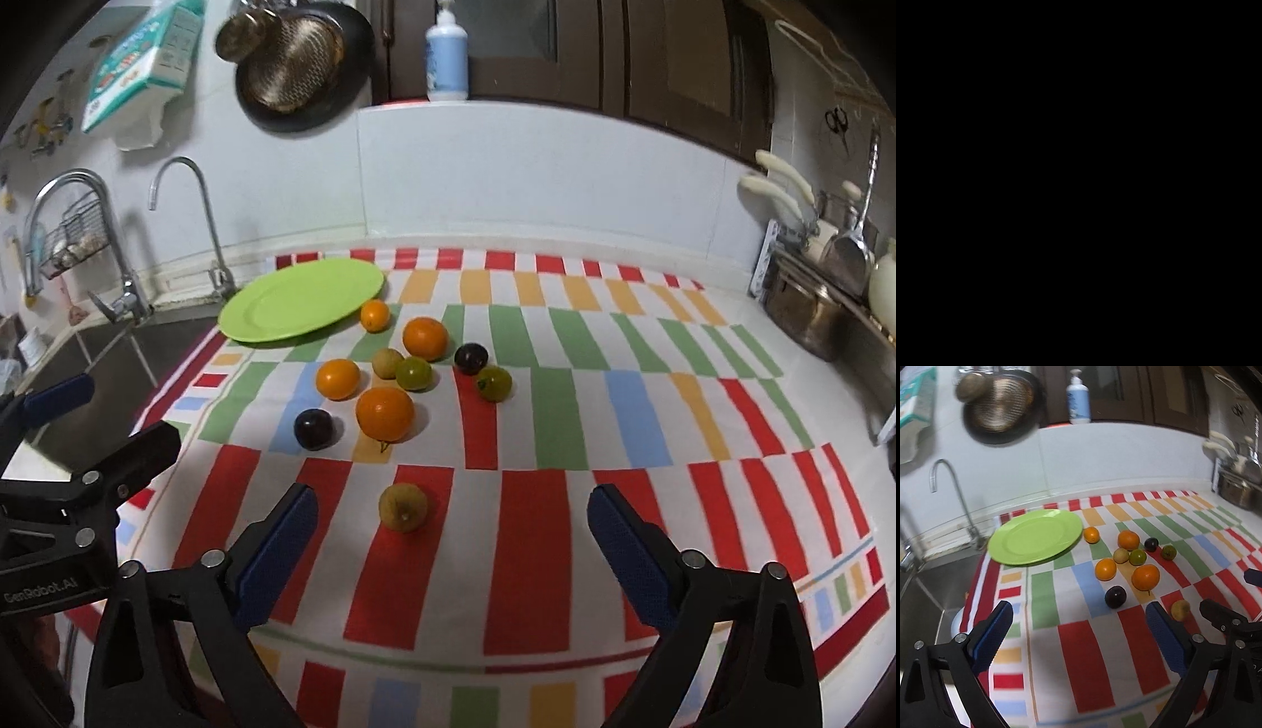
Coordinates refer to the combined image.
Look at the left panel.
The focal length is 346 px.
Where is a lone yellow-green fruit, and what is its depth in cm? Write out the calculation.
Position in the image: (403, 508)
Opposite edges: (377, 508), (429, 508)
Size in the image = 429 - 377 = 52 px
Actual size ≈ 2.8 cm
Distance = focal length × actual size / size in the image = 346 × 2.8 / 52 = 18.6 cm
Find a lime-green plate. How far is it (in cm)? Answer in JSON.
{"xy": [301, 301], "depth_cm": 40.5}
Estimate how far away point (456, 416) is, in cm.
25.4
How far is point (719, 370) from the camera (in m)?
0.295
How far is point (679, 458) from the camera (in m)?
0.214
